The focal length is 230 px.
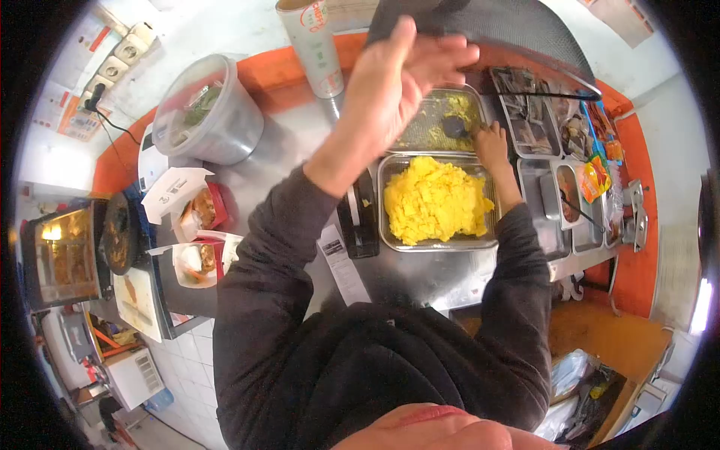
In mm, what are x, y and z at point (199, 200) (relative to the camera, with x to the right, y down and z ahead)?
(-476, -74, 521)

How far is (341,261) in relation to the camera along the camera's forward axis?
0.533m

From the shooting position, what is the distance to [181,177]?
424 millimetres

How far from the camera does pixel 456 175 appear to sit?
486 mm

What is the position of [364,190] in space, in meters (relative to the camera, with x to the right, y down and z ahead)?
(-0.005, -0.069, 0.438)

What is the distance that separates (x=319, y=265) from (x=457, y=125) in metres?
0.528

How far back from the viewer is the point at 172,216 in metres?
0.485

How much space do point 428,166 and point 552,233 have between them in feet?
1.448

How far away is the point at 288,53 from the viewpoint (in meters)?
0.409

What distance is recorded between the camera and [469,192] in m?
0.468

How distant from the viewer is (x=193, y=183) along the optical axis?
1.523ft

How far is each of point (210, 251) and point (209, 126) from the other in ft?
1.093

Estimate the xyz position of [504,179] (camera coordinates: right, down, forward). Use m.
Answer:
(0.257, -0.088, 0.370)

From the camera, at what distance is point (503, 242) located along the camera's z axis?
1.155 feet

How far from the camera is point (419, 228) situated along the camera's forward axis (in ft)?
1.606
